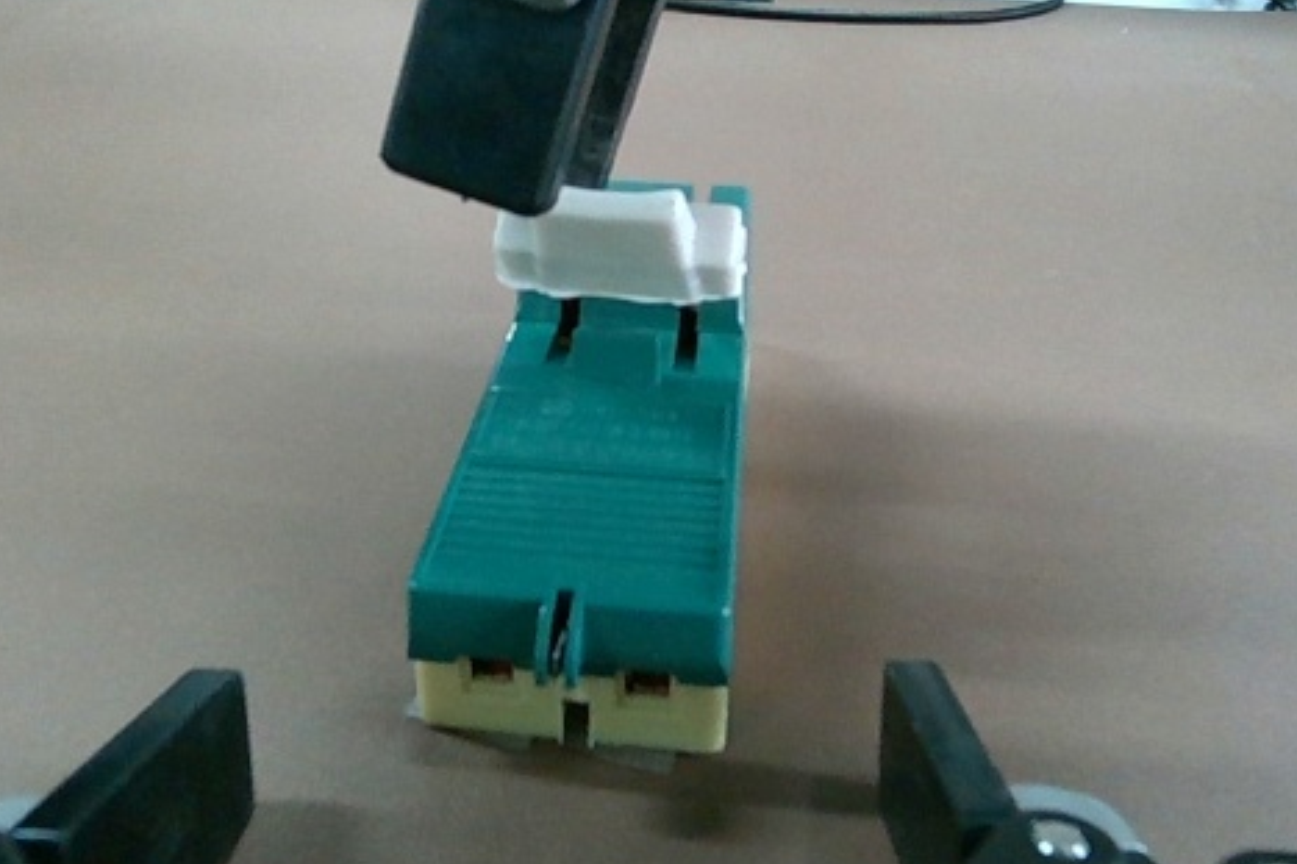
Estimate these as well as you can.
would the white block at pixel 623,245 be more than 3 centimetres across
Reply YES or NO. NO
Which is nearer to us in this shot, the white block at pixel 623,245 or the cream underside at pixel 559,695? The cream underside
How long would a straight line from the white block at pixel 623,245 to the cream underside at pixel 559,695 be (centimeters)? 7.1 centimetres
